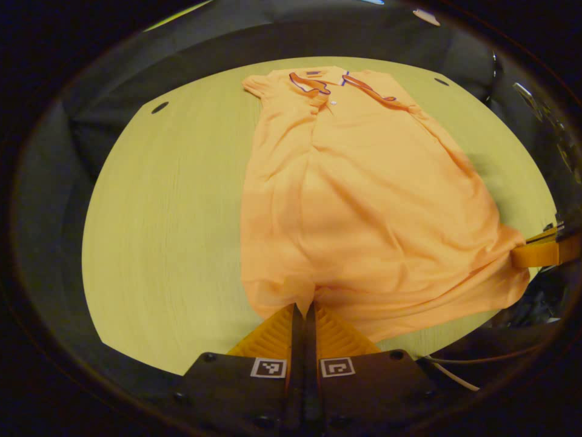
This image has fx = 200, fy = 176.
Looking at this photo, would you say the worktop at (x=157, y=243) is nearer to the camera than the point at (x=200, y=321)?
no
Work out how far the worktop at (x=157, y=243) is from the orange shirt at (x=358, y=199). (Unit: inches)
9.0
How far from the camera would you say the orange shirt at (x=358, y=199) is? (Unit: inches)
6.9
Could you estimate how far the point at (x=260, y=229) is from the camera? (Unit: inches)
6.9
